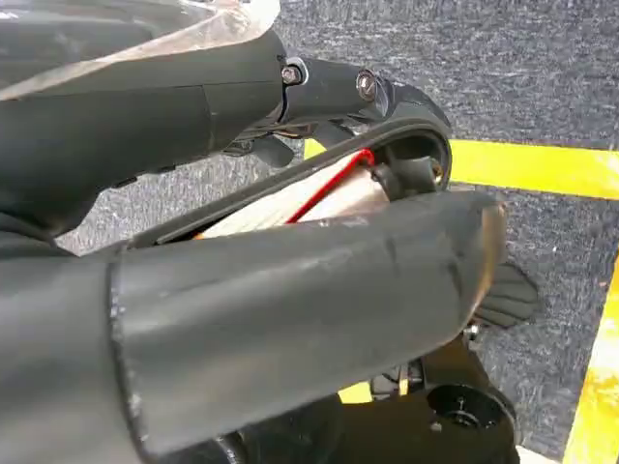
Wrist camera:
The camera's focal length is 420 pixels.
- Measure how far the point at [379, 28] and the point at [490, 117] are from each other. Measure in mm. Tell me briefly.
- The straight-line distance between the point at [379, 28] and the point at [490, 117] is 239 mm.
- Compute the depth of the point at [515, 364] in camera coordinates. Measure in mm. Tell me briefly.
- Measured from the camera, the point at [515, 364] is 625 mm away.
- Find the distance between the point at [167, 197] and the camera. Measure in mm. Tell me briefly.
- From the viewpoint of this photo, the point at [167, 197] is 966 mm away.
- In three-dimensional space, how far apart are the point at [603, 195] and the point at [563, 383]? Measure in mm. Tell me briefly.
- Taking depth into account, the point at [603, 195] and the point at [563, 383] are 285 mm apart.
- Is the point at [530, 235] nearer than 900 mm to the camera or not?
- yes
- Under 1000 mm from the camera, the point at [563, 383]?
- yes
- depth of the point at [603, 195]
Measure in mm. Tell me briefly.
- The distance between the lens and the point at [603, 195] is 533 mm.
